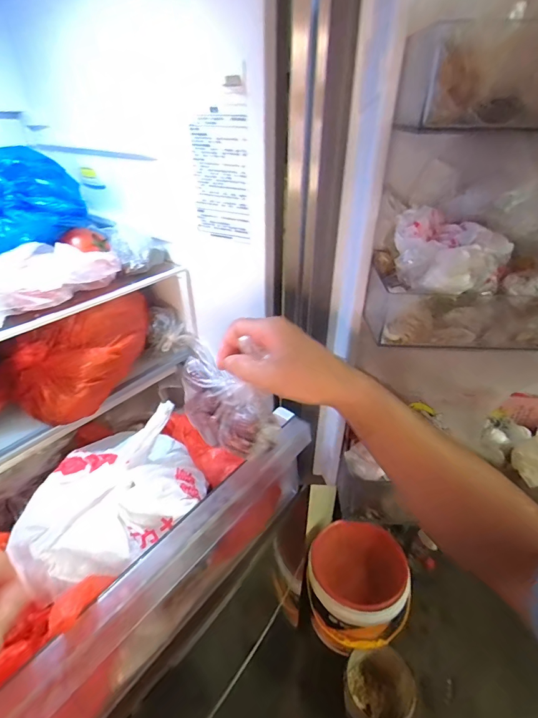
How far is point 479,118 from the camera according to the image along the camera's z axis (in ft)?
0.840

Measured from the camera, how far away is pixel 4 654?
288mm

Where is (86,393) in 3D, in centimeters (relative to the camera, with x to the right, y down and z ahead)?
(-21.4, 4.0, 44.2)

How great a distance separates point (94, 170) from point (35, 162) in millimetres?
154

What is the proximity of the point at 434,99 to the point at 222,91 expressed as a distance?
232 mm

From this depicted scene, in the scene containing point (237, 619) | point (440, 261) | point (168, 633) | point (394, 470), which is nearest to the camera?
point (440, 261)

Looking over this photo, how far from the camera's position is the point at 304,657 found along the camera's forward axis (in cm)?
135.4

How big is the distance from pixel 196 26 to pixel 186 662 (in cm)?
150.2

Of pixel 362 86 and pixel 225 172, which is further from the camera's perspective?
pixel 225 172

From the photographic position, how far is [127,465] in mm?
437

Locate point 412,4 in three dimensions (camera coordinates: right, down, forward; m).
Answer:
(0.104, -0.258, 0.275)

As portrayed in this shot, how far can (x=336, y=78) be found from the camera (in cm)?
33.0

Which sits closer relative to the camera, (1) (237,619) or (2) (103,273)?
(2) (103,273)

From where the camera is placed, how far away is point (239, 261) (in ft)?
1.602

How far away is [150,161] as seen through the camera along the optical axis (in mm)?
472

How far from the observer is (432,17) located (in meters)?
0.264

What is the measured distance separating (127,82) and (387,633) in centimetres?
163.0

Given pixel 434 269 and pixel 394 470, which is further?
pixel 394 470

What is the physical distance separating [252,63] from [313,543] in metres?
1.434

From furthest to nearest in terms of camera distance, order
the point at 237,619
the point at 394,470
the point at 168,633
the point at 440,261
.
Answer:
1. the point at 237,619
2. the point at 168,633
3. the point at 394,470
4. the point at 440,261

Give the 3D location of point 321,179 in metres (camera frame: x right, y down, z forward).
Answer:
(0.053, -0.179, 0.377)

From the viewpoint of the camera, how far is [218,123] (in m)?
0.407

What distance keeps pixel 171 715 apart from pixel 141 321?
1.228m
